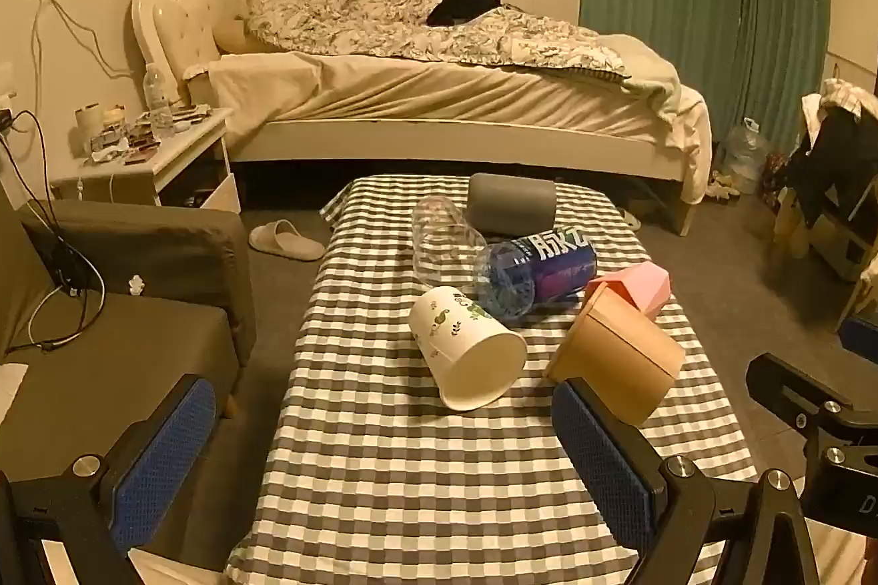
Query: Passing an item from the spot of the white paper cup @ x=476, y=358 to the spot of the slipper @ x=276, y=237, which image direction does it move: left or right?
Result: left
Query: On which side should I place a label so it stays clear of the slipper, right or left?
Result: right
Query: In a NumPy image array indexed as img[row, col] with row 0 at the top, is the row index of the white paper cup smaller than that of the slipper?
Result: no
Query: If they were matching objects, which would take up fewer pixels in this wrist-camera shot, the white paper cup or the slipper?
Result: the slipper
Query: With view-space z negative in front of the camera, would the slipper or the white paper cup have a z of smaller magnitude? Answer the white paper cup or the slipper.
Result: the white paper cup
